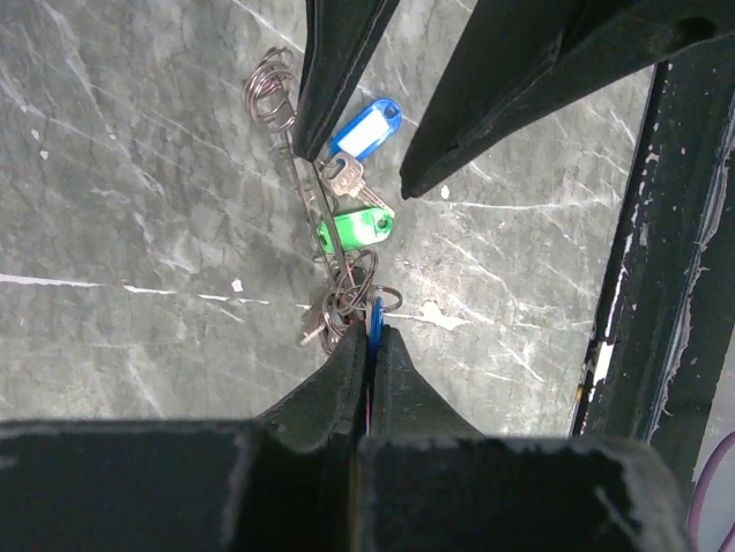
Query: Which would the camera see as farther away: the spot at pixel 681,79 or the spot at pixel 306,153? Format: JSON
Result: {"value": "spot at pixel 681,79"}
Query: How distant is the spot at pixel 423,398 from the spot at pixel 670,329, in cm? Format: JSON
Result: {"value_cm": 36.3}
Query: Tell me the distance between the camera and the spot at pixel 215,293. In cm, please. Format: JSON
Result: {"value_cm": 30.7}
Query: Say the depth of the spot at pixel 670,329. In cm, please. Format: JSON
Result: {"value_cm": 37.3}
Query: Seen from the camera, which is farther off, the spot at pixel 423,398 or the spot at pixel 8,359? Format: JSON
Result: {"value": "spot at pixel 8,359"}
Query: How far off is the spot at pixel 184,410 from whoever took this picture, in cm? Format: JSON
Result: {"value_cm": 31.8}
